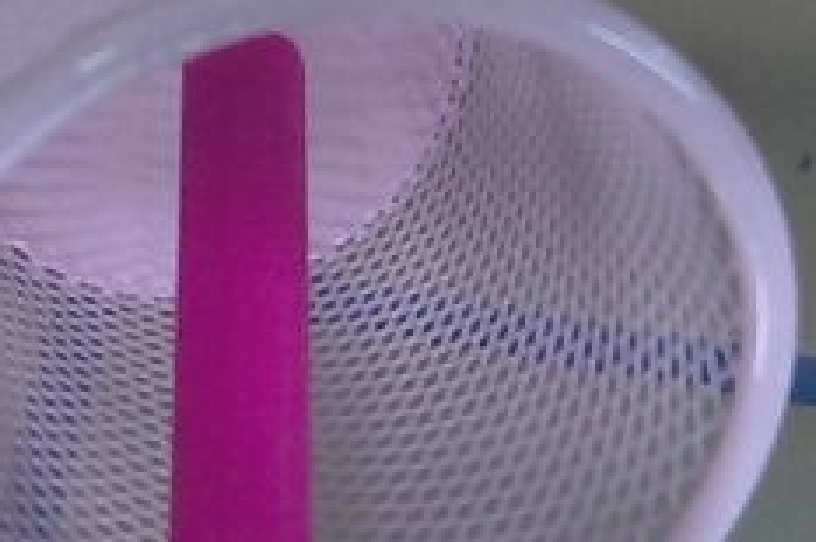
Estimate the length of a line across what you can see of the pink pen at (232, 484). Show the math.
True span ≈ 1.4 cm
Endpoints: (173, 484), (309, 484)
Apparent span = 309 − 173 = 136 px
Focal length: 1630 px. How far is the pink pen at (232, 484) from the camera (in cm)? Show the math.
Distance = focal length × true span ÷ apparent span = 1630 × 1.4 ÷ 136 = 16.8 cm
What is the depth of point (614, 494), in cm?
17.8
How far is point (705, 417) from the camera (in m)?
0.167
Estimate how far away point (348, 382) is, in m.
0.220
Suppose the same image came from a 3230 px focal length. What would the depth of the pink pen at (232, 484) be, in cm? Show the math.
Distance = focal length × true span ÷ apparent span = 3230 × 1.4 ÷ 136 = 33.2 cm
